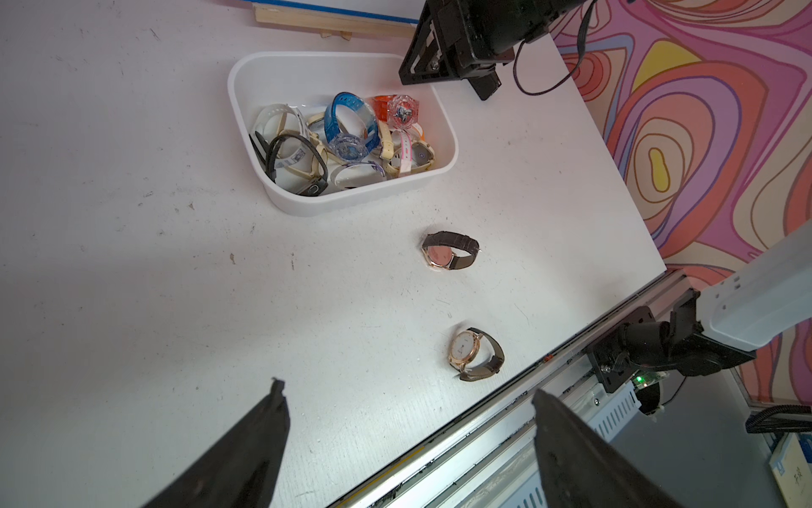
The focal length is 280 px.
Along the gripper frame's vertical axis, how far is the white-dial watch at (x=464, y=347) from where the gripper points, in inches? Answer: Move 6.2 inches down.
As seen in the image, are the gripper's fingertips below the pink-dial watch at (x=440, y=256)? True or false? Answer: True.
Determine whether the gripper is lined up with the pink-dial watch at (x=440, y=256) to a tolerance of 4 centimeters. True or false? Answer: false
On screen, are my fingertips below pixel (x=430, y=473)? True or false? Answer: False.
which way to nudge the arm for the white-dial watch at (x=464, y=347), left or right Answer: The white-dial watch at (x=464, y=347)? right.
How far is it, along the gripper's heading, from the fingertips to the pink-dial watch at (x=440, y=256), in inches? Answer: That'd be 10.3 inches.
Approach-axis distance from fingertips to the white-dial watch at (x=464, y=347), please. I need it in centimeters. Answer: About 18.5 centimeters.
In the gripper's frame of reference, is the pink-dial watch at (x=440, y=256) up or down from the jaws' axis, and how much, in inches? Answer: Move 3.4 inches down.
